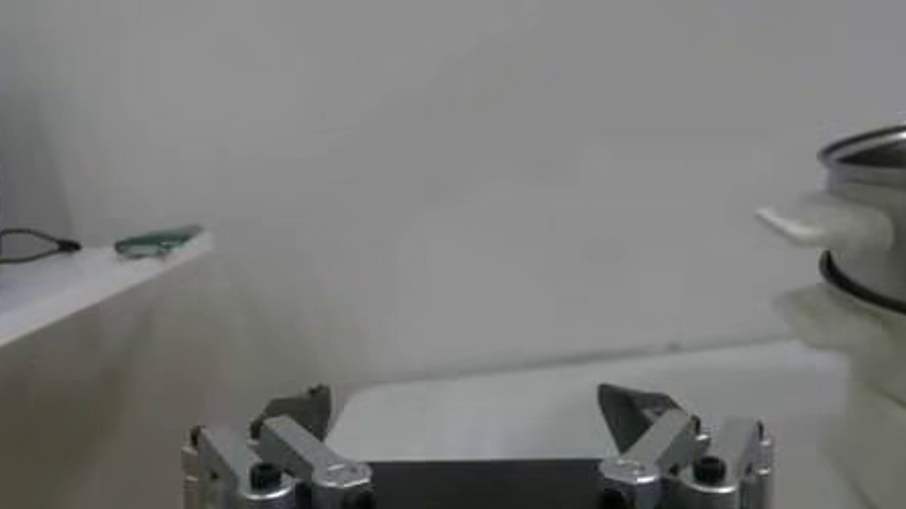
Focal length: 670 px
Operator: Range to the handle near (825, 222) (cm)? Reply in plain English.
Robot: The distance between the lens and the handle near (825, 222) is 35.3 cm.
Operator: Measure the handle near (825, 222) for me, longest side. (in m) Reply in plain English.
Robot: The estimated length of the handle near (825, 222) is 0.074 m.
